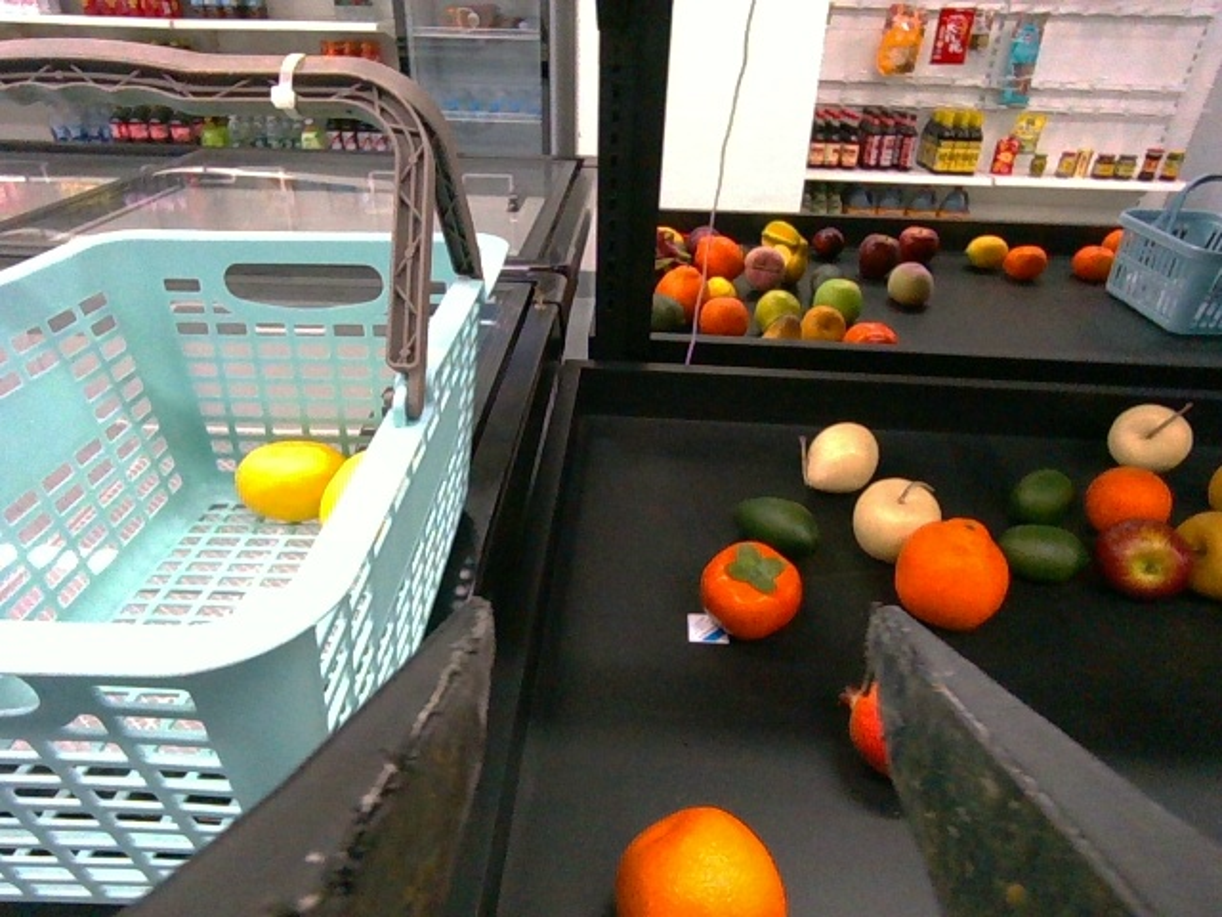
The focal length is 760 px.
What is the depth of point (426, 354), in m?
0.273
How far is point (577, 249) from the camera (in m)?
1.178
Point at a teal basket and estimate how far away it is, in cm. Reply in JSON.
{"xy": [188, 640], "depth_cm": 17.3}
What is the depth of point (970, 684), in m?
0.080
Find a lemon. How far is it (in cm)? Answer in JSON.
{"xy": [281, 478], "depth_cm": 50.3}
